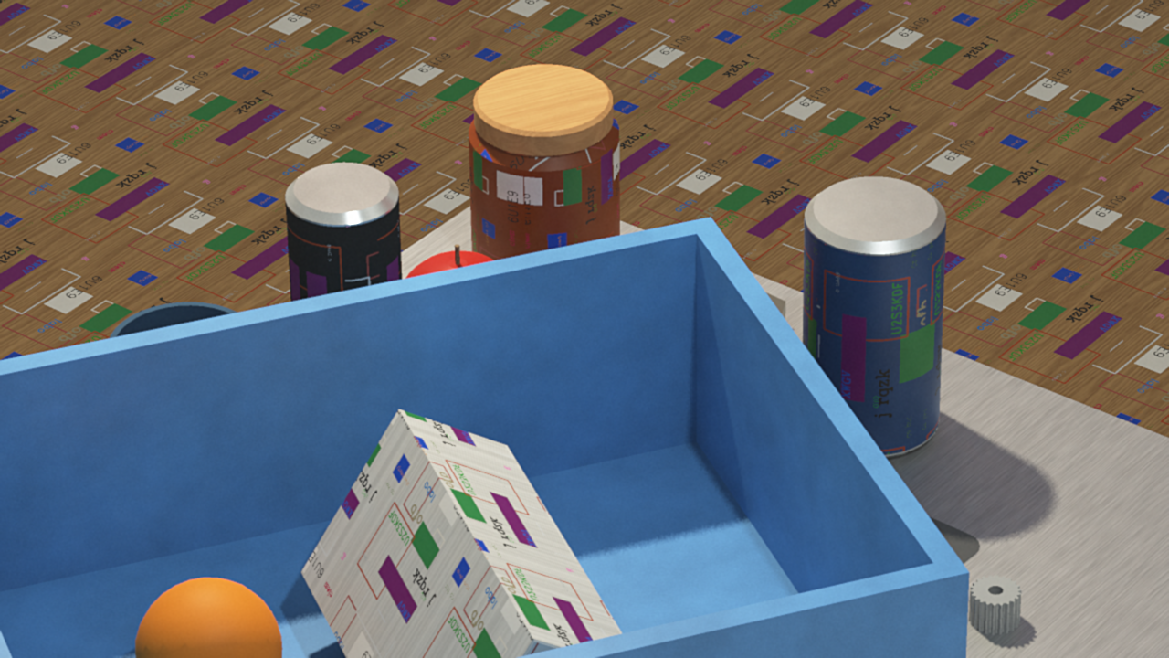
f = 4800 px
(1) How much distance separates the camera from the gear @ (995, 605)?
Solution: 216 cm
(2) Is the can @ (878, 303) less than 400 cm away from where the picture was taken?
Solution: yes
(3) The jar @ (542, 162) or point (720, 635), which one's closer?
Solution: point (720, 635)
